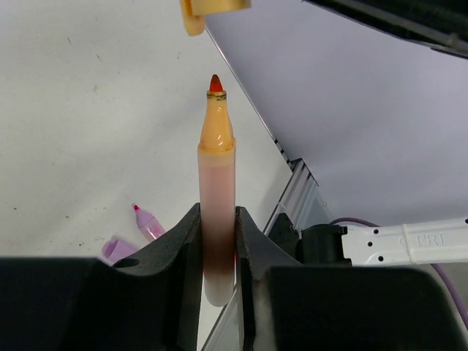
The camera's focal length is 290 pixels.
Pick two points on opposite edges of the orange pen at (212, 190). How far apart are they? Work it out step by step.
True span ≈ 1.4 cm
Edge pixels: (199, 190), (234, 190)
Span in pixels = 234 - 199 = 35 px
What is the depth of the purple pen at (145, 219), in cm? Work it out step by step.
True span ≈ 2.1 cm
Edge pixels: (138, 226), (152, 215)
Span in pixels = √((152 - 138)² + (226 - 215)²) = 18 px
Distance from the camera = focal length · true span / span in pixels = 290 · 2.1 / 18 = 33.8 cm
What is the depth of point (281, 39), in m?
0.572
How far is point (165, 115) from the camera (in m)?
0.426
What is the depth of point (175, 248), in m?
0.088
